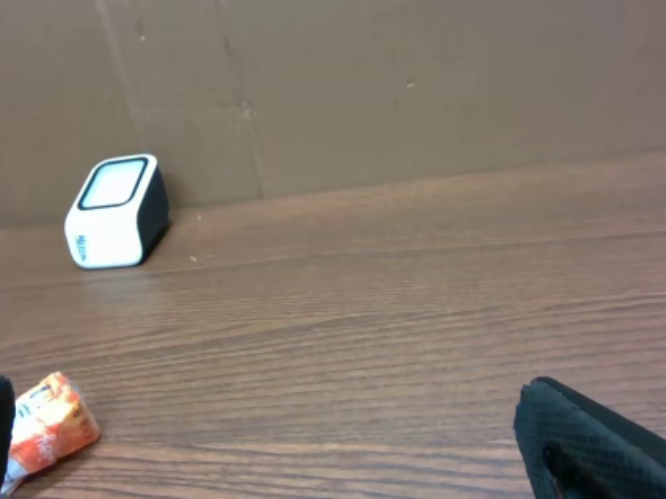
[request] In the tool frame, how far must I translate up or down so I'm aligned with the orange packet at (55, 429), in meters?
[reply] down by 0.180
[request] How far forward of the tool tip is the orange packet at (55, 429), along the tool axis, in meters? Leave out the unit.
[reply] 0.157
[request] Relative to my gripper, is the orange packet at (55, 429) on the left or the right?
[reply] left
